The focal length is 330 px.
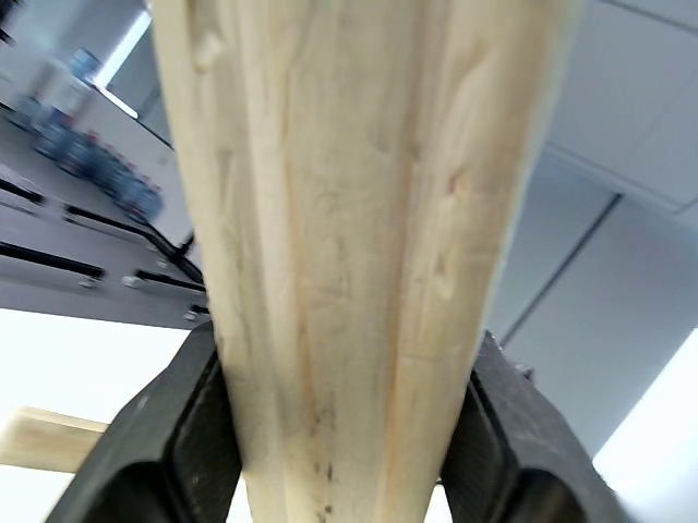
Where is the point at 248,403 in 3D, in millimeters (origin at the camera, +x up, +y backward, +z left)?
(-23, -64, 19)

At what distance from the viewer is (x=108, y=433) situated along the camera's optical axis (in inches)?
2.09

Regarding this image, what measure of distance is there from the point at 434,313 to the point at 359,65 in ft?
0.115

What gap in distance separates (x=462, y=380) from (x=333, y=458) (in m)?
0.030

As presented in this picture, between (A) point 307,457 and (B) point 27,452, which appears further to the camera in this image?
(B) point 27,452

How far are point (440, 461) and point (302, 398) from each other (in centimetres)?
3.1

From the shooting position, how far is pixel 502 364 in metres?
0.065

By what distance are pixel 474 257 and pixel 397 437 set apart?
0.037 metres

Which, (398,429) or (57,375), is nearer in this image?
(398,429)

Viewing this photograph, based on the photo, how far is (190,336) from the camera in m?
0.072

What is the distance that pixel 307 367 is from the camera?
5.8cm

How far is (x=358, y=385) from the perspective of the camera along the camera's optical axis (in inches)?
2.29

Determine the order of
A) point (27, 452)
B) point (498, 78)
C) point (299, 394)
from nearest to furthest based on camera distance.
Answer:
point (498, 78)
point (299, 394)
point (27, 452)

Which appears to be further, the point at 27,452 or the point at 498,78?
the point at 27,452

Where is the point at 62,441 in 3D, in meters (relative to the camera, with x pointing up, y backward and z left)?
(-0.079, -0.166, 0.145)

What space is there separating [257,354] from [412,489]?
0.043 m

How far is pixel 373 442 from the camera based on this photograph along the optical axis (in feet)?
0.208

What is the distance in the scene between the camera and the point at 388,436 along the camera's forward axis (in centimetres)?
6.2

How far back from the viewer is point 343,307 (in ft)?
0.174

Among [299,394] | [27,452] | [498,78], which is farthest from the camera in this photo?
[27,452]

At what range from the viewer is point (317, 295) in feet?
0.173

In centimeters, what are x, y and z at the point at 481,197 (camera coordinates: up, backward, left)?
(1.2, -4.4, -1.8)

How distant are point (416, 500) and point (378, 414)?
0.026 meters
